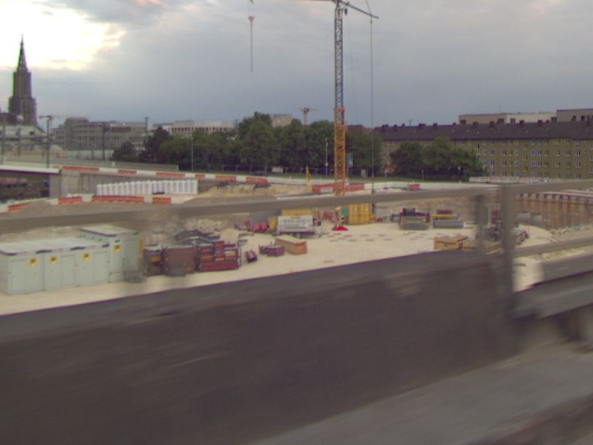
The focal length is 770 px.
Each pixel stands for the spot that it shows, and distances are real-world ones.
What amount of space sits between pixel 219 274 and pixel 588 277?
1078 inches

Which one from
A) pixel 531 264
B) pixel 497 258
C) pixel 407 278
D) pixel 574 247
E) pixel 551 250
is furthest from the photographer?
pixel 574 247

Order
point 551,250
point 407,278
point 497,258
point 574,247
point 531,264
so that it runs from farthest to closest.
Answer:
1. point 574,247
2. point 551,250
3. point 531,264
4. point 497,258
5. point 407,278

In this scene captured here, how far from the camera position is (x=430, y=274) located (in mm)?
52386

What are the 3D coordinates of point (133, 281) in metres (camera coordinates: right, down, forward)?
(-12.07, 4.14, 58.07)

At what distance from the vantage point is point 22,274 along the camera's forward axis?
5422cm

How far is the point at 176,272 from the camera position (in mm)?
60374

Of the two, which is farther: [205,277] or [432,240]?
[432,240]

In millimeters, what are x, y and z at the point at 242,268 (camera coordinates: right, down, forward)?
(-4364, 3495, 63175)

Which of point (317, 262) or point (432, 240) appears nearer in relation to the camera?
point (317, 262)

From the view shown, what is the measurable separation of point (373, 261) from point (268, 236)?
57.1ft

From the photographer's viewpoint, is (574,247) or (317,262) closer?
(317,262)

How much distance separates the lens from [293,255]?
2547 inches

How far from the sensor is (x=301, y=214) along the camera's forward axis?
75.4 meters

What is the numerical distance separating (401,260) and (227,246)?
1509cm

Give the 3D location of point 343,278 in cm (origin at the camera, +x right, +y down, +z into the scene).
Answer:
(299, 337, 4898)

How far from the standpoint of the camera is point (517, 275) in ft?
181

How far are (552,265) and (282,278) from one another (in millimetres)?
22924

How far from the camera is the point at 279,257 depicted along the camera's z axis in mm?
64158

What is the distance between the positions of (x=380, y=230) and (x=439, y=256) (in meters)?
20.6

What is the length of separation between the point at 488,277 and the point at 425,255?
591 centimetres

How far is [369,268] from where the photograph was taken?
55754mm

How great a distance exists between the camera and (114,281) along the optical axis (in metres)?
58.3
